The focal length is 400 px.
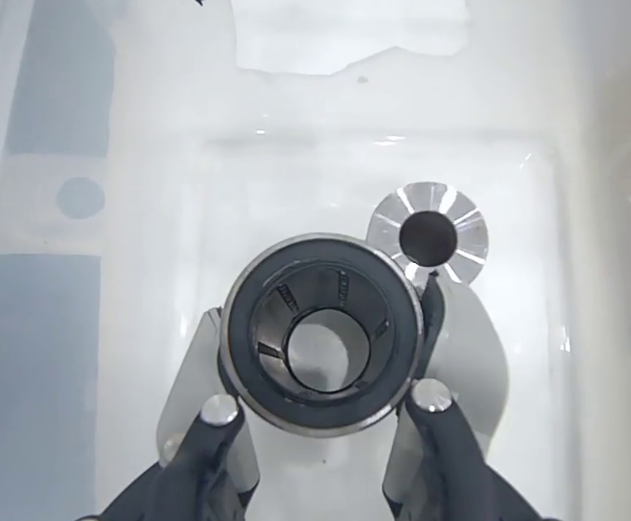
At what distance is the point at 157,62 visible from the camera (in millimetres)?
155

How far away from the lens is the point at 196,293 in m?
0.177

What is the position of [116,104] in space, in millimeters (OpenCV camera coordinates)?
(-68, -52, 143)

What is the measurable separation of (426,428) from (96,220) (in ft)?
0.390

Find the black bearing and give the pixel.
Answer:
[321,264]

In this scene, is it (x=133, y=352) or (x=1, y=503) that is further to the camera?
(x=133, y=352)

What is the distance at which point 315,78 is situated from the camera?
0.161 metres

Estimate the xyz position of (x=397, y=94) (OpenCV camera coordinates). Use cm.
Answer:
(3.2, -6.7, 16.7)

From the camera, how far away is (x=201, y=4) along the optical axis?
5.20 inches

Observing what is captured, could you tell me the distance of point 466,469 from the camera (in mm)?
69

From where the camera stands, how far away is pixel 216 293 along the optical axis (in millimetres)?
176

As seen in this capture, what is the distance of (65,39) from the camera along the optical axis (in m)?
0.114

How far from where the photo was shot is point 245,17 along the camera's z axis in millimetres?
136

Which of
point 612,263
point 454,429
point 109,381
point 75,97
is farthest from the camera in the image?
point 109,381

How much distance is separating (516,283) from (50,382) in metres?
0.172

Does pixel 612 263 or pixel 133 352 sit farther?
pixel 133 352

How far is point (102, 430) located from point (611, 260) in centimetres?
21.5

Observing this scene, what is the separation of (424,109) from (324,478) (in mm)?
160
